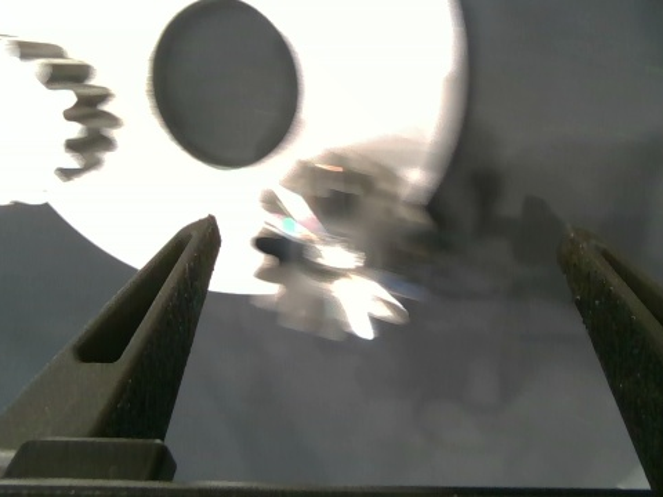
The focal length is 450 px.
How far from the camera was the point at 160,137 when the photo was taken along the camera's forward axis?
15.0cm

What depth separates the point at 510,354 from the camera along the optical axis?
7.31 inches

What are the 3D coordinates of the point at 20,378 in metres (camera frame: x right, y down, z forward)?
(-0.131, 0.055, 0.194)

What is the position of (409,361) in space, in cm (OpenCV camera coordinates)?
(3.3, 4.8, 18.8)

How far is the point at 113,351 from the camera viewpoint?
0.088 meters

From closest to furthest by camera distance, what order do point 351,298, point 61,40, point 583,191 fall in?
point 351,298, point 61,40, point 583,191

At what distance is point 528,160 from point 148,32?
0.430ft

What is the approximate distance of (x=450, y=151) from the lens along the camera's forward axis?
153 millimetres

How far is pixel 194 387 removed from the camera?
195 mm

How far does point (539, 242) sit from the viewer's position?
16.7cm

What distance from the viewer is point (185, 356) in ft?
0.352

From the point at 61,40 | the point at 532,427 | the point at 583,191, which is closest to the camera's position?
the point at 61,40

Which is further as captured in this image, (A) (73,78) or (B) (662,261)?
(B) (662,261)

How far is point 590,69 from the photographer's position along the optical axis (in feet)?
0.473

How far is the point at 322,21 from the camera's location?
0.440 feet

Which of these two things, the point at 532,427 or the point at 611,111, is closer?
the point at 611,111

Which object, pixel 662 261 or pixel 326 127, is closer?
pixel 326 127

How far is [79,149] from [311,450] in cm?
15.7

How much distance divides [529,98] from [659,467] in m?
0.114

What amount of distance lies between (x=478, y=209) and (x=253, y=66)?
92 millimetres

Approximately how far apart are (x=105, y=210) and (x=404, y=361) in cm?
12.9

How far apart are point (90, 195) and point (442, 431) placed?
0.570 feet

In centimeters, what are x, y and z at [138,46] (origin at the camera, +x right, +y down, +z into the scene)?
(-5.9, -6.2, 13.9)
